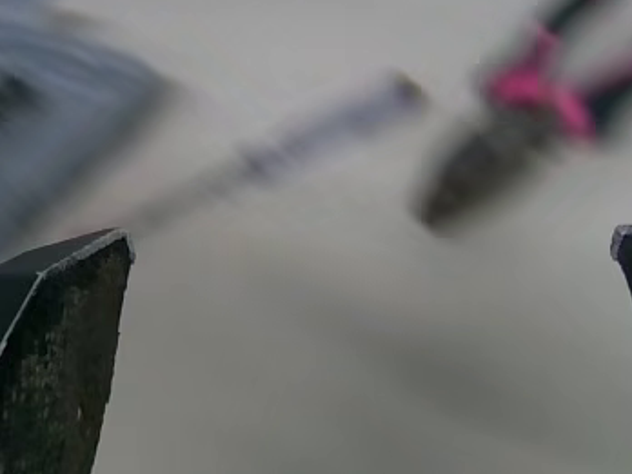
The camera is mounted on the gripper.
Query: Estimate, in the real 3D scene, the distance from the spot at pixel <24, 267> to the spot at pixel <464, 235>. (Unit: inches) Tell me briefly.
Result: Roughly 6.5 inches.
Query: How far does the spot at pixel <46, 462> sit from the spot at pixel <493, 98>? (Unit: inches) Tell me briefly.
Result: Close to 8.7 inches.
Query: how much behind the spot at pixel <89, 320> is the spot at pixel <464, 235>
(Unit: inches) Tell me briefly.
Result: Around 5.4 inches, I think.
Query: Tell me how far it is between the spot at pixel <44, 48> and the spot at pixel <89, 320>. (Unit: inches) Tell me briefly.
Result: Roughly 10.6 inches in a straight line.
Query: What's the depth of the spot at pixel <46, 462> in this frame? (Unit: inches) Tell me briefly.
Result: Somewhere near 2.8 inches.
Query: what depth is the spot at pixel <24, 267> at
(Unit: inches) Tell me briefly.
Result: 2.9 inches from the camera.
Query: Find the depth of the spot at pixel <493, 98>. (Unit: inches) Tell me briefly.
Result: About 10.2 inches from the camera.
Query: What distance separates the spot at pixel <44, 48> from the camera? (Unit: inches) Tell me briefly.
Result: Maybe 12.5 inches.
